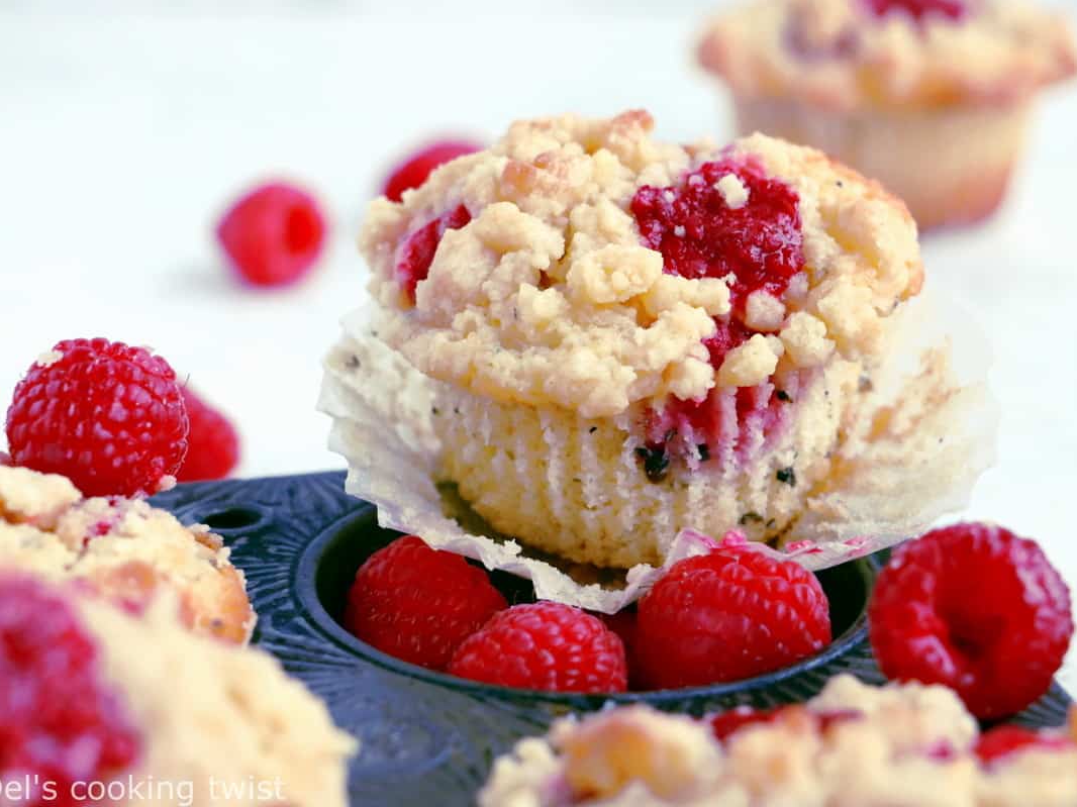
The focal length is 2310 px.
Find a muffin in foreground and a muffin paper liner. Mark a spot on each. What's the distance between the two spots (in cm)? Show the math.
Muffin in foreground: at (648, 344), depth: about 27.2 cm
Muffin paper liner: at (837, 522), depth: about 29.6 cm
Difference in the image plane: about 3.4 cm
Depth difference = 29.6 - 27.2 = 2.4 cm
Total distance = sqrt(difference in the image plane^2 + depth difference^2) = sqrt(3.4^2 + 2.4^2) = 4.2 cm
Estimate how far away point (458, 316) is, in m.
0.28
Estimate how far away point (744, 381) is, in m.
0.27
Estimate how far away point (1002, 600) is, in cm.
24.5
